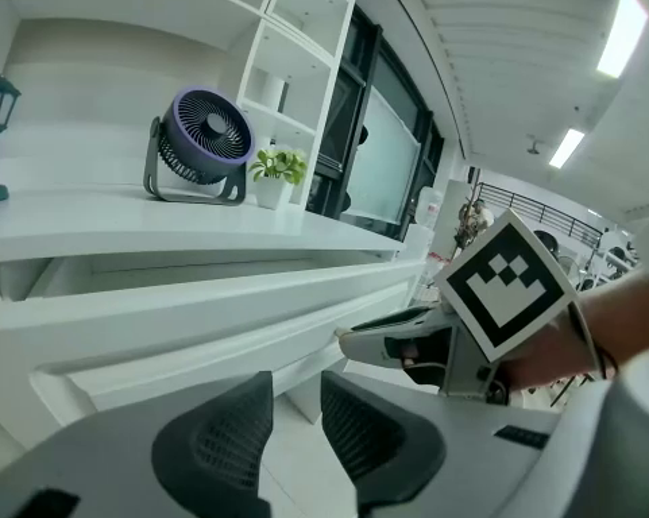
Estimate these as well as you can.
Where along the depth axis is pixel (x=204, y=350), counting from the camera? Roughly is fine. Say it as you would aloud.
Eleven centimetres.
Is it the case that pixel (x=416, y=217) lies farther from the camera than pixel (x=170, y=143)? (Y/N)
Y.
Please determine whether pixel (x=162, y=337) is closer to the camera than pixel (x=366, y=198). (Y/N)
Y.
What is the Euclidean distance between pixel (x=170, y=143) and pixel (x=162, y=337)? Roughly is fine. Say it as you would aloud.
Twenty-eight centimetres.
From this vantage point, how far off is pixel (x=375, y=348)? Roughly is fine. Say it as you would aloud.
Seventeen centimetres.
